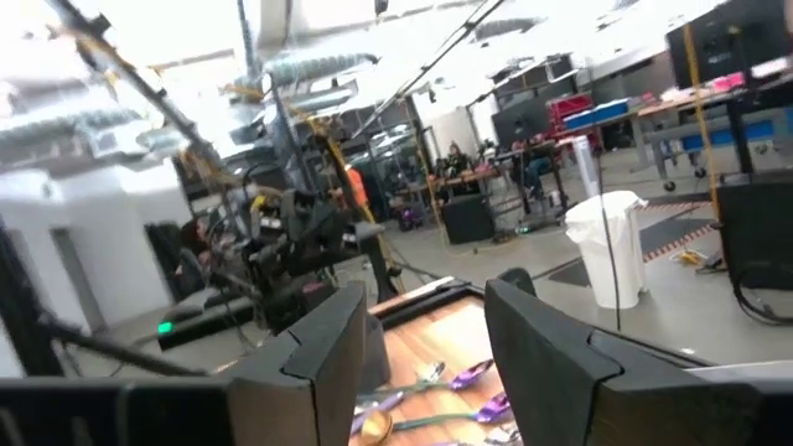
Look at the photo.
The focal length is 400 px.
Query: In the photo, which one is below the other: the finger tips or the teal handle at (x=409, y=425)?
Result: The teal handle at (x=409, y=425)
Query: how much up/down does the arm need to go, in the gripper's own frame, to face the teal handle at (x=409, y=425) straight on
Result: Down 330 millimetres
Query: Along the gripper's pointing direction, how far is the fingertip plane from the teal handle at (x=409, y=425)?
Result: 262 millimetres
